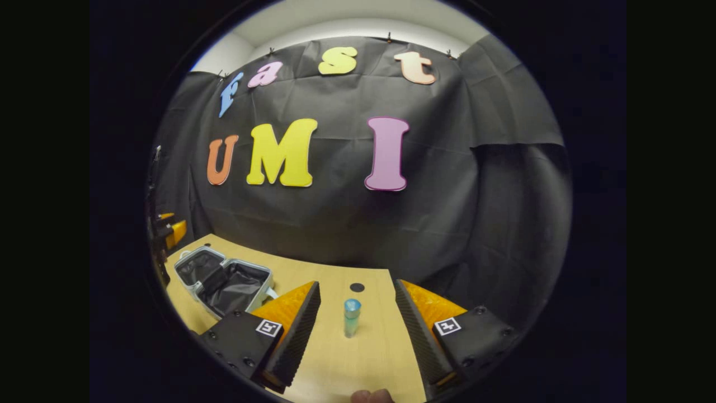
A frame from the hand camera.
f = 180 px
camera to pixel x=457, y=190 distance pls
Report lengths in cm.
75 cm.
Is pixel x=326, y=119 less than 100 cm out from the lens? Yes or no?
Yes.
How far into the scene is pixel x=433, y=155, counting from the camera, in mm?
722 mm.
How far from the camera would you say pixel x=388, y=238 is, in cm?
82 cm.
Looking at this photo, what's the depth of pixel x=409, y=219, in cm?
79 cm.
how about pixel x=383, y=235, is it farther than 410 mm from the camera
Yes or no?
Yes.
